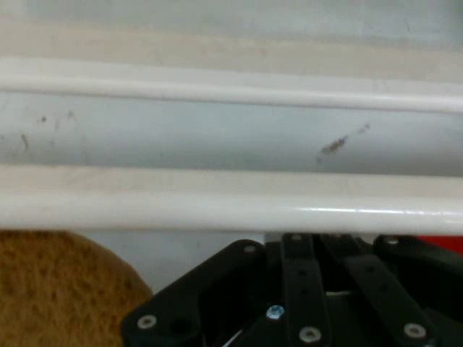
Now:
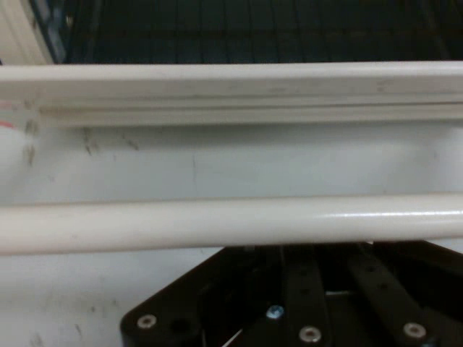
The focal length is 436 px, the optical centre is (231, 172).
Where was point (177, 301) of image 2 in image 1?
on the gripper
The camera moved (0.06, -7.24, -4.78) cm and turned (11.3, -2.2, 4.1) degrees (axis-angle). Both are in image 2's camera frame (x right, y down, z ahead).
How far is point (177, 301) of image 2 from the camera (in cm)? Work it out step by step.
Match in image 1: it moves with the camera, so can't triangulate
Depth by eye ≈ 11.5 cm
